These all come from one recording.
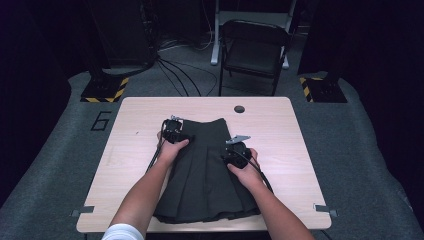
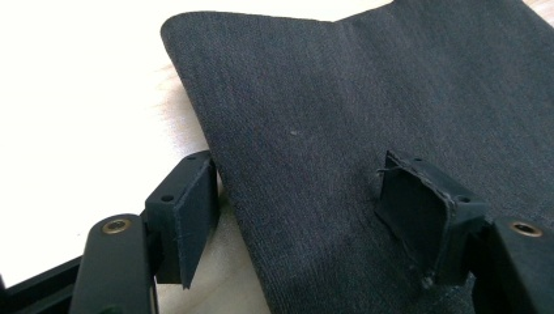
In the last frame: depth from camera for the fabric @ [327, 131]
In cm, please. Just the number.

10.7

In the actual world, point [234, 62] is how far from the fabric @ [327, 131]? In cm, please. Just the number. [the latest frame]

4.3

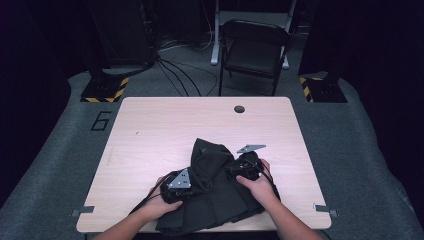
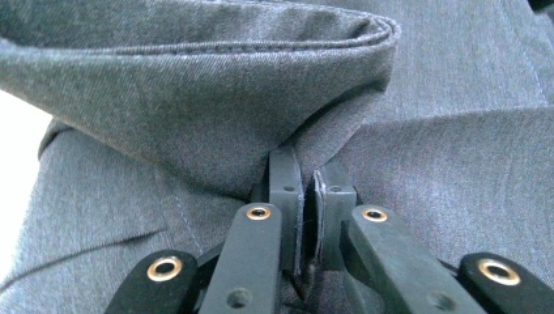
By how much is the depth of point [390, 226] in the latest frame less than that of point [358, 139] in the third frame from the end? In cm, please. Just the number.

3.9

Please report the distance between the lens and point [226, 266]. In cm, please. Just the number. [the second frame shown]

8.6

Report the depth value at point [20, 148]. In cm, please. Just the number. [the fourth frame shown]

14.7

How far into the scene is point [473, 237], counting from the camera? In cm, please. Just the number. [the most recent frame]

9.8

